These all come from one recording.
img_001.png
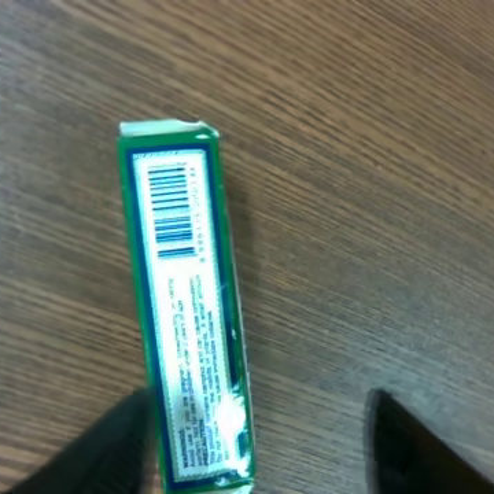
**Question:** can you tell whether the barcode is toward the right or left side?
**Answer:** Left.

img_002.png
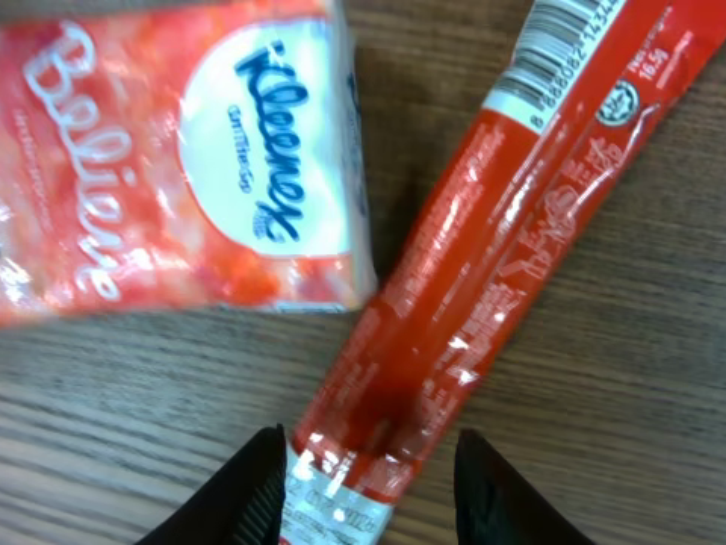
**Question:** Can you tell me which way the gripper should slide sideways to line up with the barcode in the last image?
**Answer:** Right.

